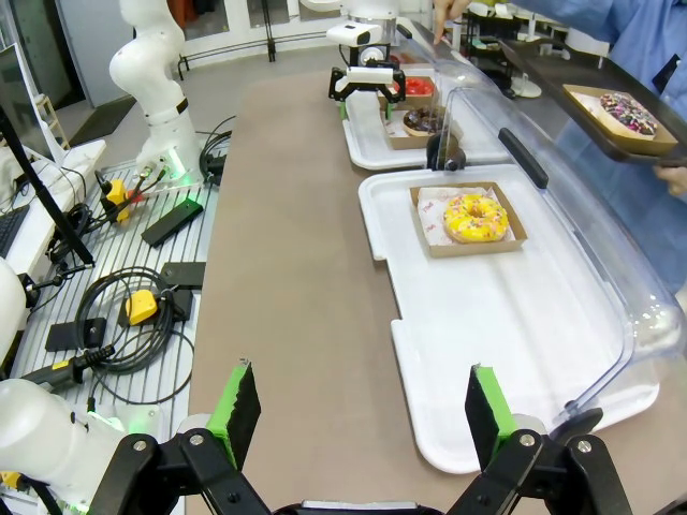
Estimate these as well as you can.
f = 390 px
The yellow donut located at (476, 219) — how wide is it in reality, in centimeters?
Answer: It measures about 9.1 centimeters.
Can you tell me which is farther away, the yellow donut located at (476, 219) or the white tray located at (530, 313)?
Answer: I think the yellow donut.
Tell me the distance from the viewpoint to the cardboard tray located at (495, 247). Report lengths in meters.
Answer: The cardboard tray located at (495, 247) sits about 0.506 meters away.
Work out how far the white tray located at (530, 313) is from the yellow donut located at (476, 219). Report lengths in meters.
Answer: Estimated: 0.154 meters.
